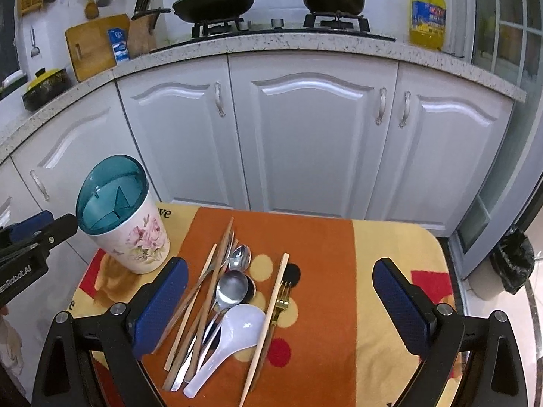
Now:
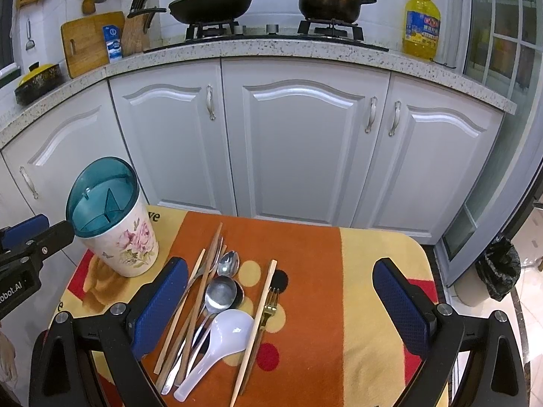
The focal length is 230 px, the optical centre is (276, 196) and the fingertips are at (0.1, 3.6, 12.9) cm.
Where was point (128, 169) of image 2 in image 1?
[138, 167]
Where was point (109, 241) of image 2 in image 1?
[119, 238]
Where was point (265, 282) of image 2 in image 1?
[277, 276]
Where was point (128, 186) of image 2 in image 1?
[138, 183]
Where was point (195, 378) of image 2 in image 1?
[205, 374]
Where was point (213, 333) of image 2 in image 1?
[223, 329]
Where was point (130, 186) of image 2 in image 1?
[140, 183]
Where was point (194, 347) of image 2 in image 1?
[204, 343]
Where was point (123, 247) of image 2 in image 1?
[133, 243]
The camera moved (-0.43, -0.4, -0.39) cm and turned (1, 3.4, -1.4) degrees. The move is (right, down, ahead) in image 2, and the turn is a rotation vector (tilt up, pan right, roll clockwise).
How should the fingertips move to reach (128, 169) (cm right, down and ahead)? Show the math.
Same point in image 1: (138, 167)
Lens distortion: too large to triangulate
Depth: about 26.3 cm
Right of the camera: about -19.9 cm
Down from the camera: about -3.6 cm
Offset = (right, down, depth) - fingertips = (-19.9, -3.6, 26.3) - (0.1, 3.6, 12.9) = (-20.0, -7.2, 13.4) cm
Between the fingers? no
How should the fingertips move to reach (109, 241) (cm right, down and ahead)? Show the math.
Same point in image 1: (119, 238)
Lens distortion: too large to triangulate
Depth: about 21.7 cm
Right of the camera: about -19.9 cm
Down from the camera: about 5.4 cm
Offset = (right, down, depth) - fingertips = (-19.9, 5.4, 21.7) - (0.1, 3.6, 12.9) = (-20.0, 1.8, 8.8) cm
Between the fingers? no
